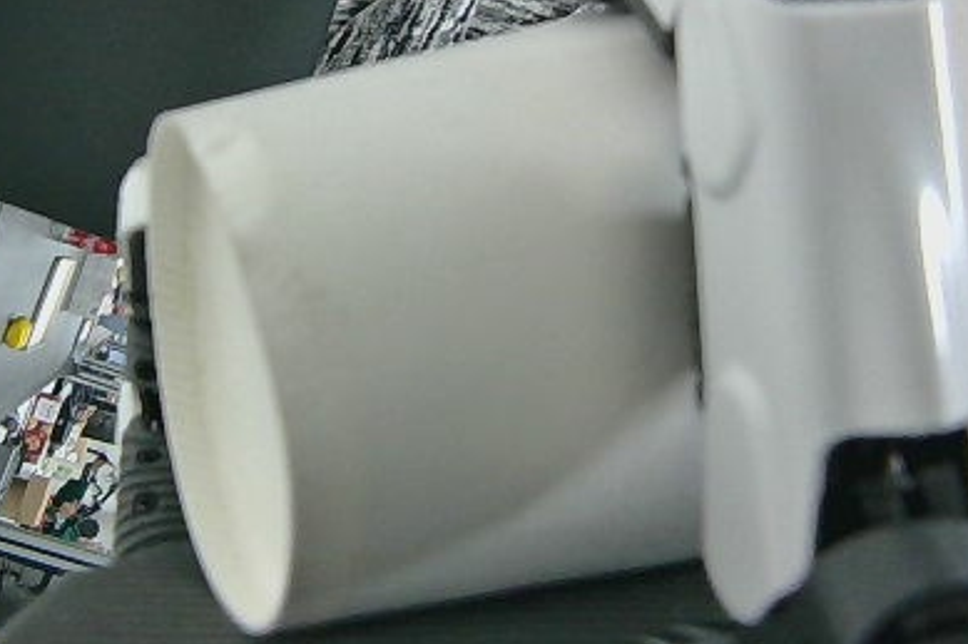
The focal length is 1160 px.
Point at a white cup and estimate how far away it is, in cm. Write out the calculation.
Location: (419, 259)
Opposite edges: (388, 63), (479, 593)
Size in pixels = sqrt((479 - 388)^2 + (593 - 63)^2) = 538 px
Real size: about 4.8 cm
Distance from the camera = focal length * real size / size in pixels = 1160 * 4.8 / 538 = 10.3 cm
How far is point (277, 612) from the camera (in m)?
0.094
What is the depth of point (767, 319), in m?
0.082
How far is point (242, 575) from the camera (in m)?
0.099
